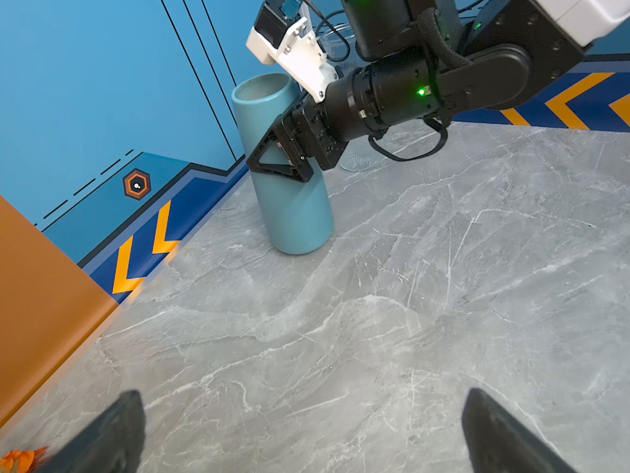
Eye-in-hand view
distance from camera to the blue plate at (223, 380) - not in frame
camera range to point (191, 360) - 0.408 metres
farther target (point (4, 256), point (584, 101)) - point (584, 101)
